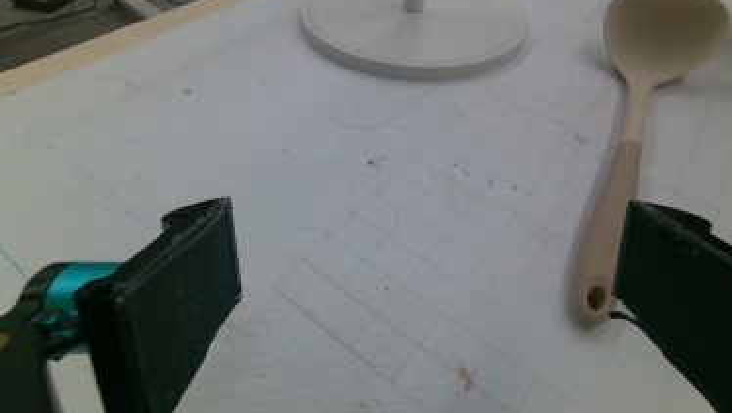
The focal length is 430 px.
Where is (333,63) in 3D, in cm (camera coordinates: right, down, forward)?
(-2.6, -11.8, 35.0)

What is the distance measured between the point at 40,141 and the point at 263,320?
0.203 m

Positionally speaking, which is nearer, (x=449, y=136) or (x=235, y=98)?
(x=449, y=136)

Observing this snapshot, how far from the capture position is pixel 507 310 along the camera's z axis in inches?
7.88

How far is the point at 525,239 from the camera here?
0.228 meters

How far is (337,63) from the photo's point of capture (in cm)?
34.9

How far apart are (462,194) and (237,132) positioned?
0.506 ft

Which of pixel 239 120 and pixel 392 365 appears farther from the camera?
pixel 239 120

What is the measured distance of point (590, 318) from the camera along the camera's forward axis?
7.44 inches

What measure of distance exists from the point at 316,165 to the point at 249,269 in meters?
0.081

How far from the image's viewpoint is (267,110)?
30.4 cm

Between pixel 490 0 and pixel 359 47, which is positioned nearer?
pixel 359 47

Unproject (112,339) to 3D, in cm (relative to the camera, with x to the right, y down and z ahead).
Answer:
(-3.6, 1.9, 6.1)

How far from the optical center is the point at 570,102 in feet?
1.043

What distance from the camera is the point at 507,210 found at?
9.57 inches

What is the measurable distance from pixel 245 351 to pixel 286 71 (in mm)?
229

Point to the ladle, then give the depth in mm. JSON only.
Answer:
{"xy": [637, 126], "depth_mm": 286}

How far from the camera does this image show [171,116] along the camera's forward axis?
29.7 cm
